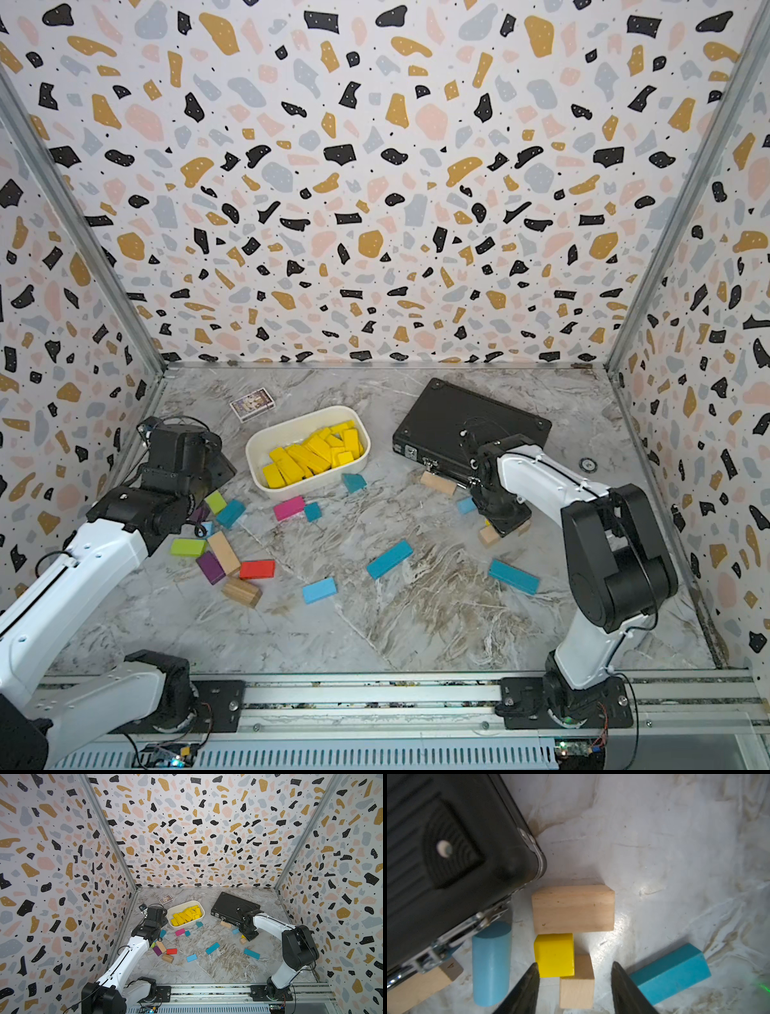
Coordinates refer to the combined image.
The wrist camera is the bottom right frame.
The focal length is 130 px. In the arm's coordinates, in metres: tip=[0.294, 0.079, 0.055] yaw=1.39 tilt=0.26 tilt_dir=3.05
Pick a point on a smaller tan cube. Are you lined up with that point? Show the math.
Smaller tan cube: pixel (576, 984)
Spot straight below the gripper: (576, 958)
Error right in the image ~ 0.001 m
Error up in the image ~ -0.021 m
Image right, in the arm's axes = (cos(yaw), sin(yaw)) = (cos(1.39), sin(1.39)) = (0.180, 0.984)
Image up, in the arm's axes = (-sin(yaw), cos(yaw)) = (-0.984, 0.180)
Move = error right * image right + error up * image up = 0.001 * (0.180, 0.984) + (-0.021) * (-0.984, 0.180) = (0.021, -0.003) m
New position = tip + move = (0.294, 0.079) + (0.021, -0.003) = (0.315, 0.076) m
Distance to move = sqrt(0.021**2 + (-0.003)**2) = 0.021 m
Lined up (within 0.02 m)? 0.021 >= 0.02, so no
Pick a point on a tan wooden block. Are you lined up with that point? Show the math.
Tan wooden block: pixel (573, 908)
Spot straight below the gripper: (576, 958)
Error right in the image ~ -0.002 m
Error up in the image ~ 0.039 m
Image right, in the arm's axes = (cos(yaw), sin(yaw)) = (cos(1.39), sin(1.39)) = (0.180, 0.984)
Image up, in the arm's axes = (-sin(yaw), cos(yaw)) = (-0.984, 0.180)
Move = error right * image right + error up * image up = -0.002 * (0.180, 0.984) + 0.039 * (-0.984, 0.180) = (-0.039, 0.005) m
New position = tip + move = (0.294, 0.079) + (-0.039, 0.005) = (0.255, 0.084) m
Distance to move = sqrt((-0.039)**2 + 0.005**2) = 0.039 m
Lined up (within 0.02 m)? 0.039 >= 0.02, so no
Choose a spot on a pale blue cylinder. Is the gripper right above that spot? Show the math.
Pale blue cylinder: pixel (491, 961)
Spot straight below the gripper: (576, 958)
Error right in the image ~ -0.069 m
Error up in the image ~ -0.003 m
Image right, in the arm's axes = (cos(yaw), sin(yaw)) = (cos(1.39), sin(1.39)) = (0.180, 0.984)
Image up, in the arm's axes = (-sin(yaw), cos(yaw)) = (-0.984, 0.180)
Move = error right * image right + error up * image up = -0.069 * (0.180, 0.984) + (-0.003) * (-0.984, 0.180) = (-0.009, -0.068) m
New position = tip + move = (0.294, 0.079) + (-0.009, -0.068) = (0.285, 0.011) m
Distance to move = sqrt((-0.009)**2 + (-0.068)**2) = 0.069 m
Lined up (within 0.02 m)? 0.069 >= 0.02, so no
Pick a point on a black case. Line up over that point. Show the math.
Black case: pixel (449, 857)
Spot straight below the gripper: (576, 958)
Error right in the image ~ -0.053 m
Error up in the image ~ 0.071 m
Image right, in the arm's axes = (cos(yaw), sin(yaw)) = (cos(1.39), sin(1.39)) = (0.180, 0.984)
Image up, in the arm's axes = (-sin(yaw), cos(yaw)) = (-0.984, 0.180)
Move = error right * image right + error up * image up = -0.053 * (0.180, 0.984) + 0.071 * (-0.984, 0.180) = (-0.079, -0.039) m
New position = tip + move = (0.294, 0.079) + (-0.079, -0.039) = (0.215, 0.040) m
Distance to move = sqrt((-0.079)**2 + (-0.039)**2) = 0.088 m
Lined up already (within 0.02 m)? 0.088 >= 0.02, so no
